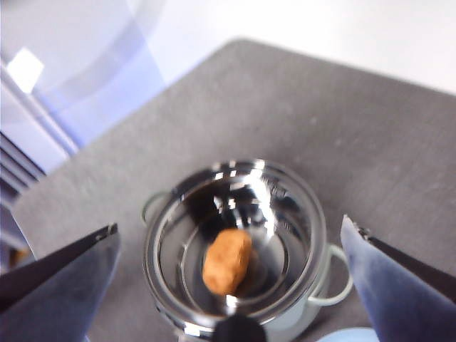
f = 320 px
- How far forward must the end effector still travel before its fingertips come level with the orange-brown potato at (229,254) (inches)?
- approximately 9.4 in
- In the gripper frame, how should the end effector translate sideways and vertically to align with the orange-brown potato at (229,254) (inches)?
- left 0.2 in; down 7.3 in
